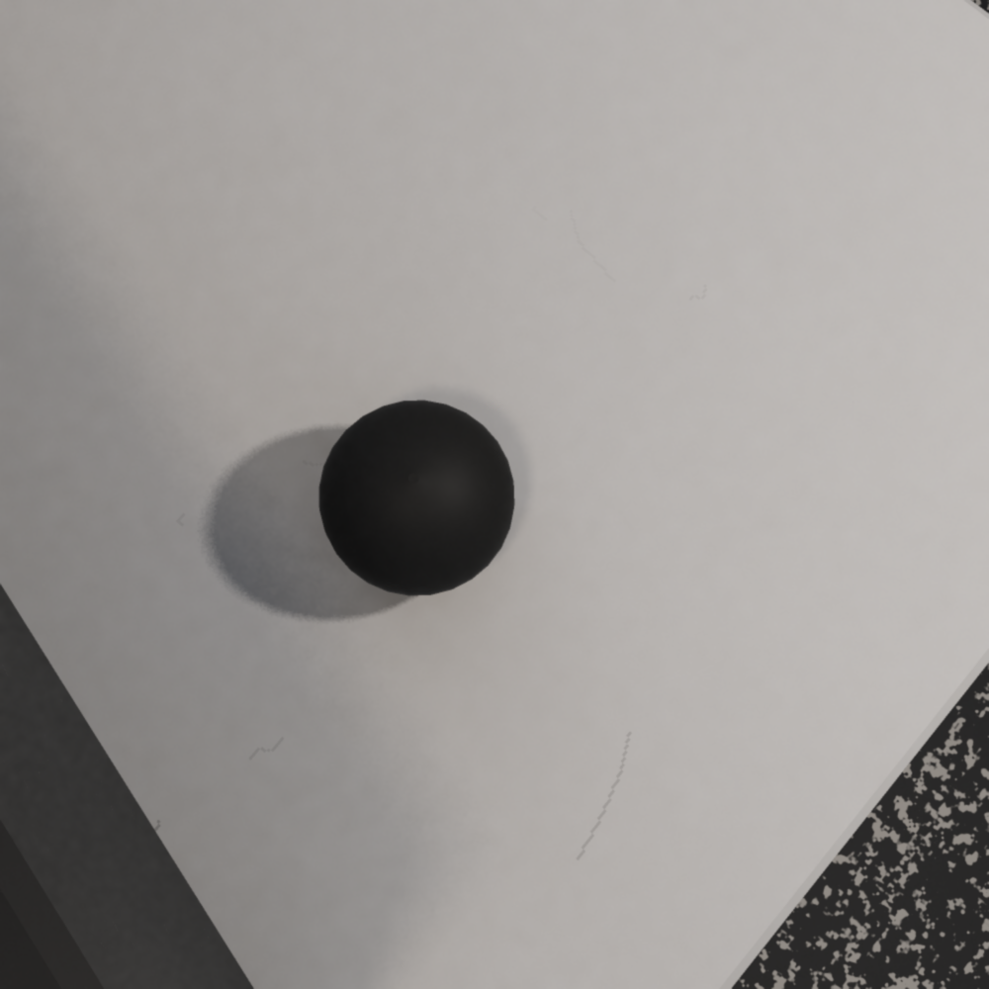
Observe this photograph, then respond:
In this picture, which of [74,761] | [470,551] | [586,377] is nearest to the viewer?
[74,761]

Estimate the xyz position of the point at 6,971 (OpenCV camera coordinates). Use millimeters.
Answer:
(-99, 97, 461)

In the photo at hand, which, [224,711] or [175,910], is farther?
[224,711]

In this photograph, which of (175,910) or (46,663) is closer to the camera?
(175,910)

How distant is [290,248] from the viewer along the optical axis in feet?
1.62

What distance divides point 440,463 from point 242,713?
0.239 feet

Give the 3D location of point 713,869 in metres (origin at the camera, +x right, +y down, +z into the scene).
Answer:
(0.045, 0.077, 0.468)

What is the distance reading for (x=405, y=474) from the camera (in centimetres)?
44.3

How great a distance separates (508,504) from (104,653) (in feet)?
0.30

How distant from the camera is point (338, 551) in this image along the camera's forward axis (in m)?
0.46

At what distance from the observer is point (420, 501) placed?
1.452ft

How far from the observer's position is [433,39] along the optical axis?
0.50m

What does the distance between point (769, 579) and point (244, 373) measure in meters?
0.12

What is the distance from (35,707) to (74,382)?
10.2cm

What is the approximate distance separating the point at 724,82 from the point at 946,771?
0.69 meters

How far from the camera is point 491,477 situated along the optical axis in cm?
45.0

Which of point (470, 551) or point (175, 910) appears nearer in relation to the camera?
point (175, 910)

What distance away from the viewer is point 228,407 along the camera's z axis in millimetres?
487

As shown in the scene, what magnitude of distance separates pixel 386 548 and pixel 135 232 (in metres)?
0.10

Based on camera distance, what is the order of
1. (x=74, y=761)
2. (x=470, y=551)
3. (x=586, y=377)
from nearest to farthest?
(x=74, y=761), (x=470, y=551), (x=586, y=377)

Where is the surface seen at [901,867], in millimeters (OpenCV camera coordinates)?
(201, 184, 1125)

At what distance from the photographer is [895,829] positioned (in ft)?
3.70

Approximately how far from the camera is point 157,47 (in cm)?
50.2
